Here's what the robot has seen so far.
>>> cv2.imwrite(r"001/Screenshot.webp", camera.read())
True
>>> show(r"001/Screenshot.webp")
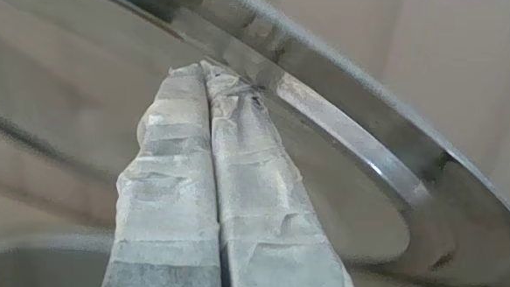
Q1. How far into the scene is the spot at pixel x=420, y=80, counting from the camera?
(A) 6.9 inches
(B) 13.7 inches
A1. B

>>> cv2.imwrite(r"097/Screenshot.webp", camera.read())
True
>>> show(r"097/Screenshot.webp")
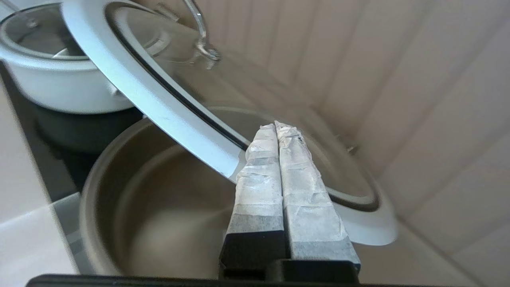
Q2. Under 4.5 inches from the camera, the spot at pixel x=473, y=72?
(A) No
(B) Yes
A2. A

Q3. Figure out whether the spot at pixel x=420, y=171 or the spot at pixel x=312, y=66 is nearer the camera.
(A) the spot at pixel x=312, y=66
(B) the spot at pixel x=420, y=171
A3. B

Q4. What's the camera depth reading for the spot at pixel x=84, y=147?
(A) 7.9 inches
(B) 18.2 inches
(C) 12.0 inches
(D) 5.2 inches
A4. B

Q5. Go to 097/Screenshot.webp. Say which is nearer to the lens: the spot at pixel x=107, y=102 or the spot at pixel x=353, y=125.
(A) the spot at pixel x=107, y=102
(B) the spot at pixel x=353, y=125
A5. B

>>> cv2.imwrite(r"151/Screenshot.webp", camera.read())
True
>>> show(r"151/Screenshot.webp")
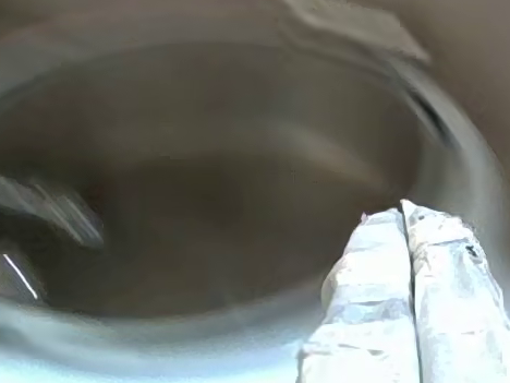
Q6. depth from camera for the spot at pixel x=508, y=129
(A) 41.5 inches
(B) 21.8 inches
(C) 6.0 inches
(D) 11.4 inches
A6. B

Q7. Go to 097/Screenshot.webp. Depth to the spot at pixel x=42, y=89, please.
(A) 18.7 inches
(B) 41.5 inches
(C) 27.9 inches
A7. A

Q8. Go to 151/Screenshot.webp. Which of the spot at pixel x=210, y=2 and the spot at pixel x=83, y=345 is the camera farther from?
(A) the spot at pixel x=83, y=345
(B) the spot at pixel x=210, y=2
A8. B

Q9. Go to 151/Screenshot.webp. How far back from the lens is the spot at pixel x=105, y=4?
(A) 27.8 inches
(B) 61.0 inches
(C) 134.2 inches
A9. A

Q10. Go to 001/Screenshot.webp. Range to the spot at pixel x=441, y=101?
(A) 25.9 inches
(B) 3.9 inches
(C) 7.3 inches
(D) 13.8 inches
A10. D

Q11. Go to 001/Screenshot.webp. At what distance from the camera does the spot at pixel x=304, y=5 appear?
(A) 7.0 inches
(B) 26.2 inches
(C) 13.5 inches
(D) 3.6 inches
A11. C

